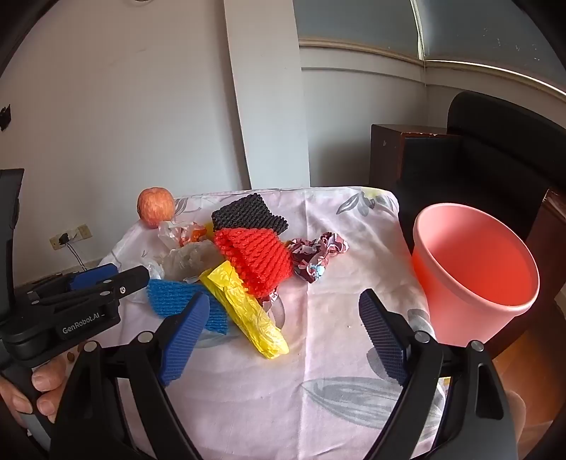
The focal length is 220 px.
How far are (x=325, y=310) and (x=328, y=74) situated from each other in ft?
3.808

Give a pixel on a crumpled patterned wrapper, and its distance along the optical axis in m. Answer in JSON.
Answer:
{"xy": [318, 257], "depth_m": 0.209}

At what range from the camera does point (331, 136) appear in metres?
1.124

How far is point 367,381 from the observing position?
0.464 ft

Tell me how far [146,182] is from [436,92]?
182.5cm

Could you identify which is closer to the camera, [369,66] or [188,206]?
[188,206]

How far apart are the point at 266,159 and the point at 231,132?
210mm

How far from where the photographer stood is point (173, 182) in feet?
3.062

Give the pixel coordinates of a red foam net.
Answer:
[256,262]

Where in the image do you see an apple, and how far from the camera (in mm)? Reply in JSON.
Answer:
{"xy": [156, 207], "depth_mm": 355}

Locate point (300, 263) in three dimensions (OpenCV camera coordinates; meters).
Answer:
(0.018, 0.033, 0.242)

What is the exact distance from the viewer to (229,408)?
0.438 ft

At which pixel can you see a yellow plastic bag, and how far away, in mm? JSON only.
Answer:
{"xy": [244, 311], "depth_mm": 162}

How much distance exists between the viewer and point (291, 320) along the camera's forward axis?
208mm

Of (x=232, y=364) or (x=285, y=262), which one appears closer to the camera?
(x=232, y=364)

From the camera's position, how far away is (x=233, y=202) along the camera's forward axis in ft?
0.981

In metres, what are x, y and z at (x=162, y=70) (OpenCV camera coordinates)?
(-0.521, -0.696, 0.624)

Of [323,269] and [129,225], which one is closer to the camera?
[323,269]

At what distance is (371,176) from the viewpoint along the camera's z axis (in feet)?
2.918

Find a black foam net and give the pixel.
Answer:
(248, 214)

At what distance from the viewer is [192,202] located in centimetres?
42.4

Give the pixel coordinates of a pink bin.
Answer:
(474,272)

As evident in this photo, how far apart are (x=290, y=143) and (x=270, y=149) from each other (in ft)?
0.284
